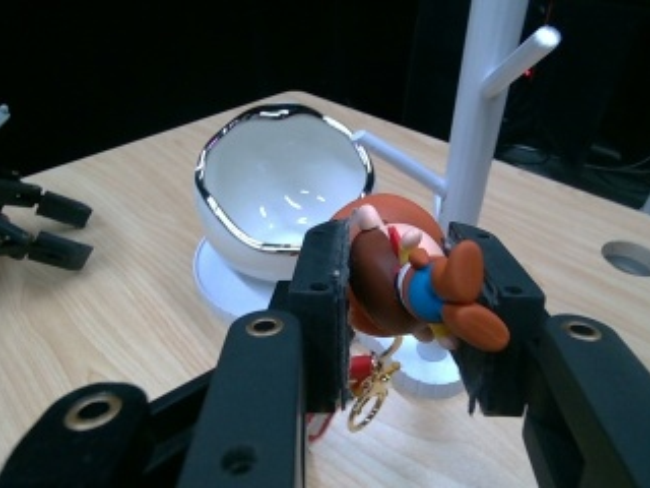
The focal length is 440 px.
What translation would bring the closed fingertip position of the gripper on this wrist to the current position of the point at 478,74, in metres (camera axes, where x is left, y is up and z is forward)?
(-0.042, 0.073, 0.056)

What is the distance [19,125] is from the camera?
0.834m

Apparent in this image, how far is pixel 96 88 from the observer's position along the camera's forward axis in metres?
0.898

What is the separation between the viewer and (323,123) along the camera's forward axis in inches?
13.07

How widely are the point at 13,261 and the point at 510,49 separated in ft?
1.394

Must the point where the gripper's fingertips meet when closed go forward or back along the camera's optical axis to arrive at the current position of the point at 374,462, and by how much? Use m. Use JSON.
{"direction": "forward", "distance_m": 0.132}

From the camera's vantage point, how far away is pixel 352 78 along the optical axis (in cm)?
145.0

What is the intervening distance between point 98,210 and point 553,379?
18.91 inches

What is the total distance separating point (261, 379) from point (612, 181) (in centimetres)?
202.4

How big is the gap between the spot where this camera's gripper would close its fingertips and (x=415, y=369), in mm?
183

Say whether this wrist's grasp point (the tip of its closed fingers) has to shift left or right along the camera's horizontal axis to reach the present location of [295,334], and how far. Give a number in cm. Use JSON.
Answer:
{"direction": "left", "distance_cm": 2.3}

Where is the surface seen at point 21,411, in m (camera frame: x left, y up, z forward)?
(0.185, -0.102, 0.284)

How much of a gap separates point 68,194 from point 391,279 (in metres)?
0.491

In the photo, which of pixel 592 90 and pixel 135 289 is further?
pixel 592 90

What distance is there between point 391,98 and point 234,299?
1.495 m

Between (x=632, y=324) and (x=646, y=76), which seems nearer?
(x=632, y=324)

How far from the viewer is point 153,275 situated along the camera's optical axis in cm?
38.0

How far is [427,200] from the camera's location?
0.456m

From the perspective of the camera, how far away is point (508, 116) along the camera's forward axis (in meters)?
1.821

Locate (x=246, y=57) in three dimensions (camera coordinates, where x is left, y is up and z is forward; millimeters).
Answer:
(194, 468, 1126)

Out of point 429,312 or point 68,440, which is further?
point 429,312

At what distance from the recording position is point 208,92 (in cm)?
108.3

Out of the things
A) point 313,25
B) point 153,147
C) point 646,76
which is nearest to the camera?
point 153,147

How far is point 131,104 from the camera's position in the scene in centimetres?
96.0

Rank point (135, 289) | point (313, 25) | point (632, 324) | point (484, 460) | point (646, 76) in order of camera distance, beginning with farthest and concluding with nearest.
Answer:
point (646, 76) > point (313, 25) > point (135, 289) > point (632, 324) > point (484, 460)

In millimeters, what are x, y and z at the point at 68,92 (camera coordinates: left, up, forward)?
(481, 285, 867)

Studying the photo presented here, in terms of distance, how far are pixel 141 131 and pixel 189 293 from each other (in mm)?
760
